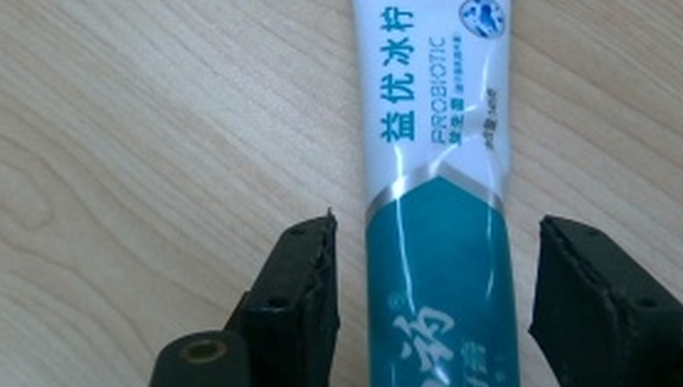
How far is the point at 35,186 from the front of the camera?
0.152 m

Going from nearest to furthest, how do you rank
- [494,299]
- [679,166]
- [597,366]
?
1. [597,366]
2. [494,299]
3. [679,166]

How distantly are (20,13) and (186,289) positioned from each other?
0.095 metres

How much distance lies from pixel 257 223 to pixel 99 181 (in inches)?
1.75

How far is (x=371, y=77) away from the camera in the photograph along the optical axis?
0.445ft

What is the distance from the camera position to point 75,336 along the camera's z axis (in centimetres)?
14.1

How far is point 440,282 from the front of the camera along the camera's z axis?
0.379 feet

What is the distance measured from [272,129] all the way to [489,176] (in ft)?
0.197

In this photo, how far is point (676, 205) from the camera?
0.133 meters

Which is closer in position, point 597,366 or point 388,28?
point 597,366

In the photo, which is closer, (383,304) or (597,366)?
(597,366)

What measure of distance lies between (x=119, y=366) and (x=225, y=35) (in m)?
0.093

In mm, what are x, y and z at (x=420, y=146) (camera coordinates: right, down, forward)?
(19, -11, 128)

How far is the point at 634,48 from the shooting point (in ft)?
0.474

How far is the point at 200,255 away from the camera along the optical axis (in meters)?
0.143

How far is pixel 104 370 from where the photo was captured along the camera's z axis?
13.8cm

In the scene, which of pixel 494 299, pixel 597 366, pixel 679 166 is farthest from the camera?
pixel 679 166

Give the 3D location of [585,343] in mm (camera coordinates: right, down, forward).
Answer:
(36, 22, 74)

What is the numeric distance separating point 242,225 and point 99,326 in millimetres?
44

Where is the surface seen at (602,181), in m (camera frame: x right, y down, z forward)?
(0.070, -0.003, 0.137)

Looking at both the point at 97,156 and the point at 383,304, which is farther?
the point at 97,156

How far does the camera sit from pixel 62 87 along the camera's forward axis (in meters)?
0.158
